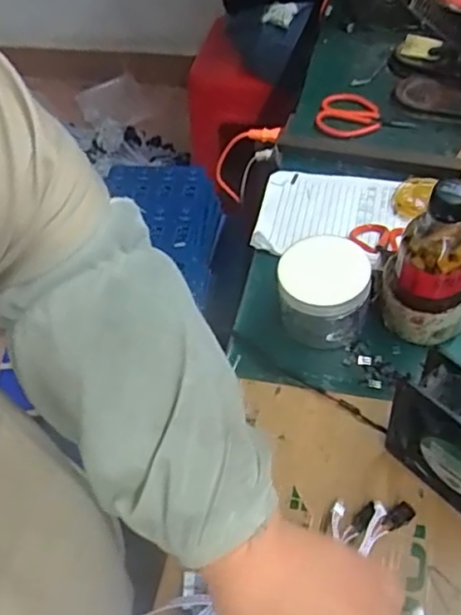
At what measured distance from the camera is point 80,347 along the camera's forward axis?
1.039ft

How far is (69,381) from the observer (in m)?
0.322

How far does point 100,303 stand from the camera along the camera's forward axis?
31.6 centimetres

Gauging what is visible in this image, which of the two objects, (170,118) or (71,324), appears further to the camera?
(170,118)

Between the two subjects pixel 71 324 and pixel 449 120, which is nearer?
pixel 71 324

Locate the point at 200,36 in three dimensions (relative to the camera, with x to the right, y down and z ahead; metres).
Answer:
(-0.074, -0.687, 1.572)

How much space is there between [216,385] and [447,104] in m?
0.561

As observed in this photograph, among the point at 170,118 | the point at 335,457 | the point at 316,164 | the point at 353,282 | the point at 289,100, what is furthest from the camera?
the point at 170,118

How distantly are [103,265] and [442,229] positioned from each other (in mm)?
277

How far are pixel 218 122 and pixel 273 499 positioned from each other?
46.17 inches

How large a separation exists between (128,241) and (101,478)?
0.135 m

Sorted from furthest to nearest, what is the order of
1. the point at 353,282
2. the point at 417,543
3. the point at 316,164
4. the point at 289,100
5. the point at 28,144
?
1. the point at 289,100
2. the point at 316,164
3. the point at 353,282
4. the point at 417,543
5. the point at 28,144

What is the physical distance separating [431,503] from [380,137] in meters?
0.443

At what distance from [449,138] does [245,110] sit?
2.222 ft

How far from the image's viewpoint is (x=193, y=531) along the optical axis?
316mm

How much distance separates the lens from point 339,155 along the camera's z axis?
0.701 meters

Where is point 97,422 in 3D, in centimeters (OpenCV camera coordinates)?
(-7.1, 6.2, 32.6)

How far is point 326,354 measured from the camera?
0.559 m

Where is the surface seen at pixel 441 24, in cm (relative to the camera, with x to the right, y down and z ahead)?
(26.4, -35.3, 75.2)

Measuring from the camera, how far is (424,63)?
77.8cm

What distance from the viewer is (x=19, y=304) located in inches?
12.43

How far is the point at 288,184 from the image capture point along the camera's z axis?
693mm
